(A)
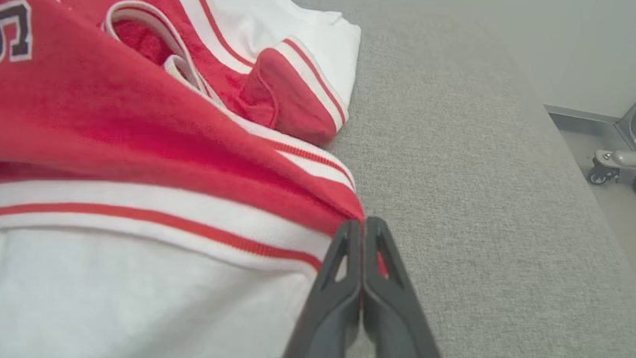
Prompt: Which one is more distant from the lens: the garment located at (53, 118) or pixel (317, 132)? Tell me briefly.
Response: Pixel (317, 132).

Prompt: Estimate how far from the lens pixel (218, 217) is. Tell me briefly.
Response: About 132 millimetres.

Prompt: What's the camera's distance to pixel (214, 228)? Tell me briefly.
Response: Depth: 130 millimetres.

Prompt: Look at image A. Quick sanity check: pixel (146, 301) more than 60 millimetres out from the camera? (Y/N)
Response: Y.

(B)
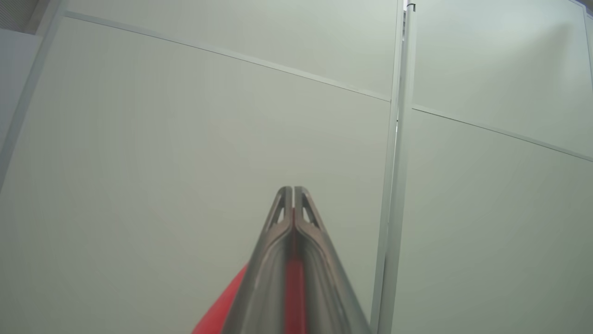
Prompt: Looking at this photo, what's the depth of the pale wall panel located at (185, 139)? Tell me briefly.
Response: Around 570 millimetres.

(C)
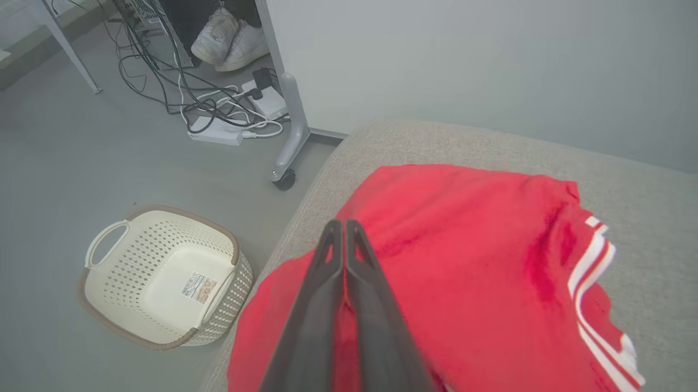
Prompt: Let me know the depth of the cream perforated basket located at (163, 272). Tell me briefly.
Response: Around 634 millimetres.

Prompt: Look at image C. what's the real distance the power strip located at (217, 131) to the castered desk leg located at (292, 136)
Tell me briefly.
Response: They're about 322 millimetres apart.

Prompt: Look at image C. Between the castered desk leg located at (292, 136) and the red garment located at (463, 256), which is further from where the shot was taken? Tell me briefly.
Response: That would be the castered desk leg.

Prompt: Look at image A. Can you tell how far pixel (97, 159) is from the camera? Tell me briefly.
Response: Around 137 millimetres.

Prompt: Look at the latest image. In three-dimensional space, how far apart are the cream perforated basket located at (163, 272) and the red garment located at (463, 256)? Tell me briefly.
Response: Roughly 704 millimetres.

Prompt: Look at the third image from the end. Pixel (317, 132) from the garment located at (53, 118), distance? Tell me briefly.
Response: roughly 110 millimetres

